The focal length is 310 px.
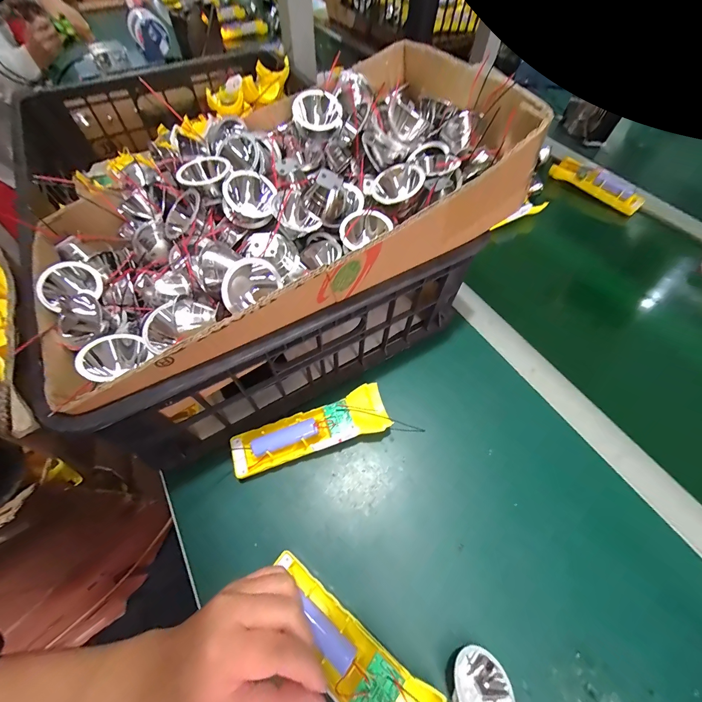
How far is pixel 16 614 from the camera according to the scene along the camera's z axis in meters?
0.390

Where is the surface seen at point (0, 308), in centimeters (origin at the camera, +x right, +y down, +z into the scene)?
(-50.2, -6.1, 44.9)

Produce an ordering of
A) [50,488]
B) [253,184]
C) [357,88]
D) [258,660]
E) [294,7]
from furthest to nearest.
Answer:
[294,7], [50,488], [357,88], [253,184], [258,660]

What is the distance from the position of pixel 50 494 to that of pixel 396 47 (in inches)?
24.07

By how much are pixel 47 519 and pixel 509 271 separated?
3.300ft

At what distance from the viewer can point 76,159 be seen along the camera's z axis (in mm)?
557

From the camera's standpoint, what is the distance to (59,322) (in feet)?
0.814

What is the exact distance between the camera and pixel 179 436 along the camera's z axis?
1.031ft

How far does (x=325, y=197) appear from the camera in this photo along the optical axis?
0.263 m

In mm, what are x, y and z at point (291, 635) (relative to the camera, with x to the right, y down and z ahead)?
(-38, 181, 199)

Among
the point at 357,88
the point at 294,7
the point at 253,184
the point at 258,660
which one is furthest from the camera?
the point at 294,7

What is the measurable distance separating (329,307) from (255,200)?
11.9cm

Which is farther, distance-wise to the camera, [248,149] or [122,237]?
[122,237]

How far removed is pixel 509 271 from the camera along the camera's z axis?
84.9 cm

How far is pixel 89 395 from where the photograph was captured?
0.204m

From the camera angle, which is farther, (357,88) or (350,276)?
(357,88)

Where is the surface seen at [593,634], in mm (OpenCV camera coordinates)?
(201, 235, 260)

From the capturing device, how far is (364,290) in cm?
27.0

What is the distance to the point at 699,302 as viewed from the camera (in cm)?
62.7

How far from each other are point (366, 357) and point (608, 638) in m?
0.323

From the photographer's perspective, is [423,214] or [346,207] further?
[346,207]

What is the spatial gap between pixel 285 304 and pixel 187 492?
0.749ft

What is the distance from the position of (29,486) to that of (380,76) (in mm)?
564
